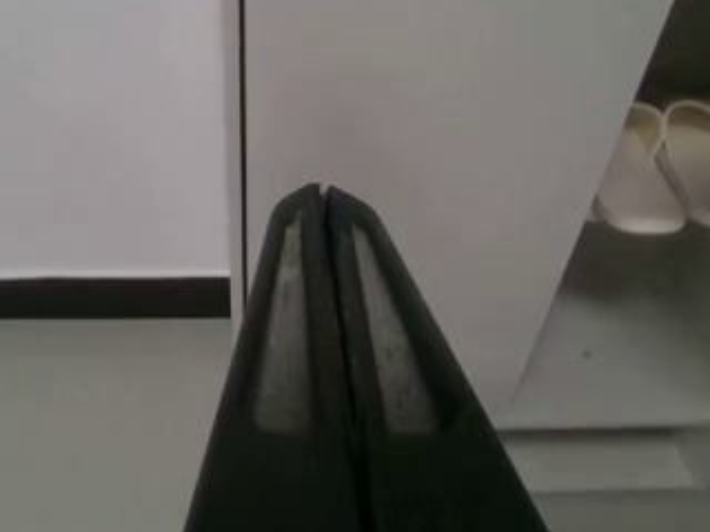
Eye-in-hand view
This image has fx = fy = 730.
Query: Out of the closed door located at (x=444, y=56) and pixel (x=566, y=471), which is closer in?
Result: the closed door located at (x=444, y=56)
Query: the depth at pixel (x=1, y=475)?
Result: 778 mm
Query: How much distance lies between the closed door located at (x=444, y=56) and pixel (x=36, y=160), point to point?
Result: 525 mm
Query: Now determine: pixel (x=535, y=446) or pixel (x=489, y=56), which is farther from the camera?
Result: pixel (x=535, y=446)
